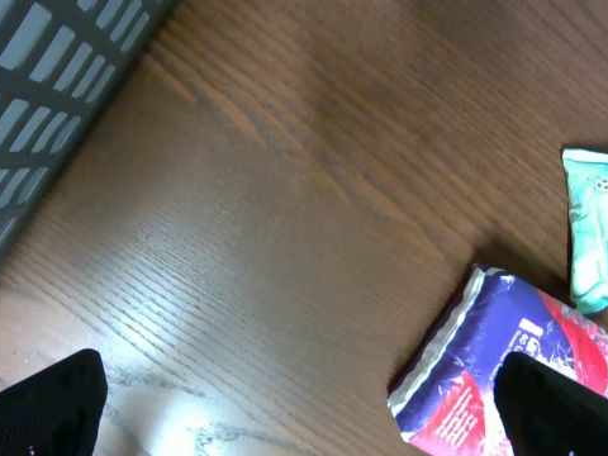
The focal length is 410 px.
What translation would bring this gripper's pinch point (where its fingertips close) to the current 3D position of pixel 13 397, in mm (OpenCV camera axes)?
(-47, -5, -26)

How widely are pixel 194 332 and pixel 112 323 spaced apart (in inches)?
2.38

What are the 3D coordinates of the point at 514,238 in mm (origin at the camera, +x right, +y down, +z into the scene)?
(164, 8, 321)

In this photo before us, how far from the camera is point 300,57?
296 millimetres

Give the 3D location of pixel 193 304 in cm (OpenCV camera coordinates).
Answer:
(-8.2, 5.7, 30.5)

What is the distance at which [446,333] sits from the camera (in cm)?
29.3

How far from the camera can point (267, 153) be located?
30.0 cm

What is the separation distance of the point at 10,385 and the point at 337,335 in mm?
246

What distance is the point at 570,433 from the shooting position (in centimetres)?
7.1

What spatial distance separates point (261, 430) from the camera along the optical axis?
1.042 feet

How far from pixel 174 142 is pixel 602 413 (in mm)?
283

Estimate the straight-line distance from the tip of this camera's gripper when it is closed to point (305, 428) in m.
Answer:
0.257

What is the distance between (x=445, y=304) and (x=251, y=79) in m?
0.224

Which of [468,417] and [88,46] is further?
[468,417]

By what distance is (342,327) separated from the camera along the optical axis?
0.316 m

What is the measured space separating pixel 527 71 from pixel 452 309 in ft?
0.616

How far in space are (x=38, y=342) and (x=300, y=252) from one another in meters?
0.204

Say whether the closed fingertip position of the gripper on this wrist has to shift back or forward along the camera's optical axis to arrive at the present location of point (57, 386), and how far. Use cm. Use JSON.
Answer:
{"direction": "back", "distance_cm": 1.7}

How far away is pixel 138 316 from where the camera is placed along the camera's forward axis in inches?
11.88

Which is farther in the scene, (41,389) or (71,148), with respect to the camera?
(71,148)

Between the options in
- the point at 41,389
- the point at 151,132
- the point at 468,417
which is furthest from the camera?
the point at 151,132

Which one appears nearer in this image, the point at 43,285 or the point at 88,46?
the point at 88,46

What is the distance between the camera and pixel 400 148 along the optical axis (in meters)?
0.308

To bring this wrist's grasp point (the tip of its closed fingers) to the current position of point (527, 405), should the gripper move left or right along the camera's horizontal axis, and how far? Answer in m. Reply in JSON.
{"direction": "right", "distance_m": 0.047}

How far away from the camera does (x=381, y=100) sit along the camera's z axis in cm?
30.3

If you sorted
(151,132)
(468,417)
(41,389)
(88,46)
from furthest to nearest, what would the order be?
(151,132)
(468,417)
(88,46)
(41,389)

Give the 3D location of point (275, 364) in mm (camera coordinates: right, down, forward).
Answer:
(-22, 104, 314)
